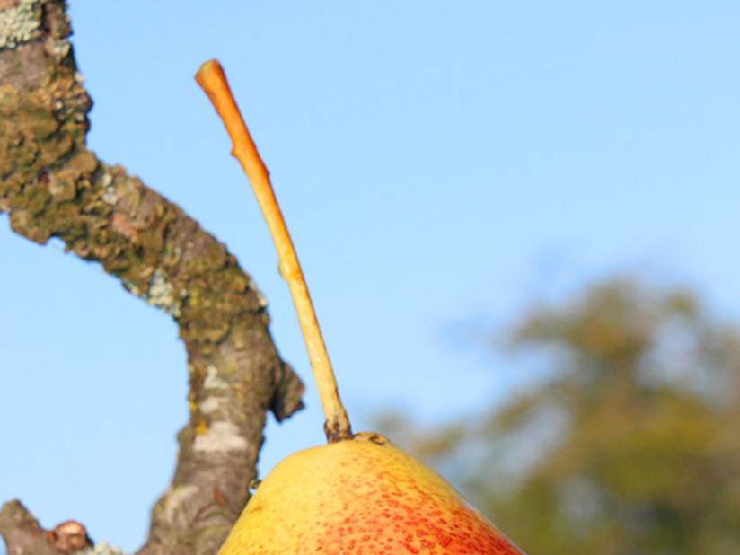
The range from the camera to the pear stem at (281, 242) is 0.237 m.
